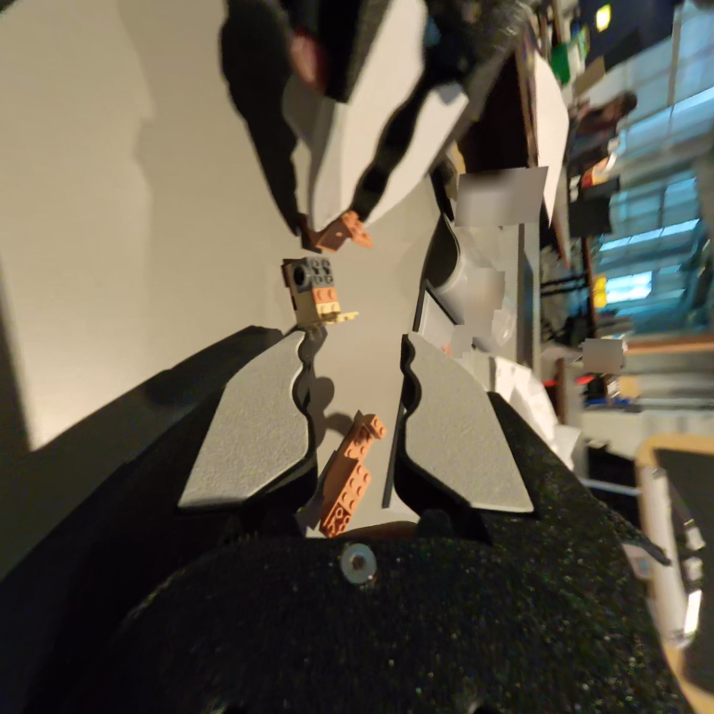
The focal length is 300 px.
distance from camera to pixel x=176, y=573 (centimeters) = 5
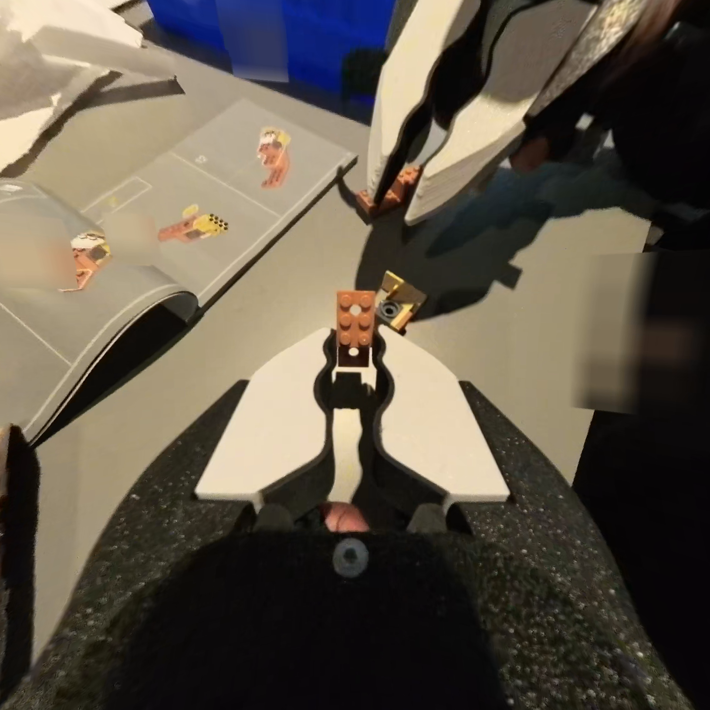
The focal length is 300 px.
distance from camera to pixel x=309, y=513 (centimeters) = 15
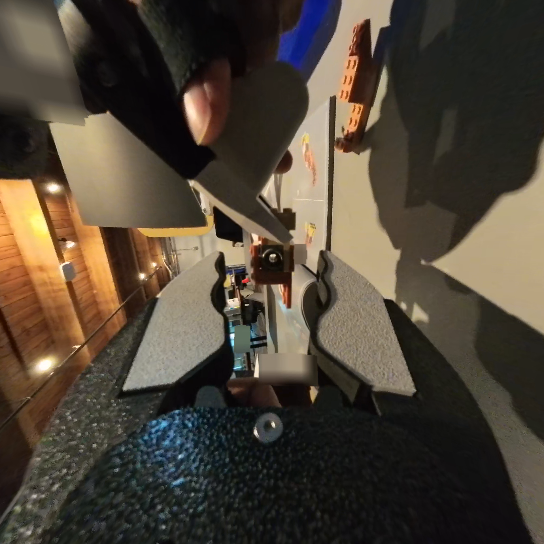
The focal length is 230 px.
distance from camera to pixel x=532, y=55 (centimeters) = 8
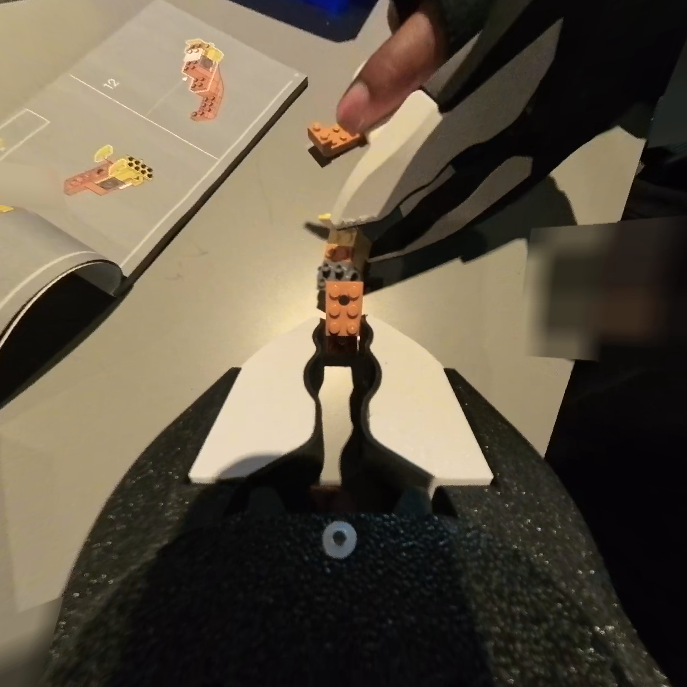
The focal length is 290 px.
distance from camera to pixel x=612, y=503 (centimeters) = 15
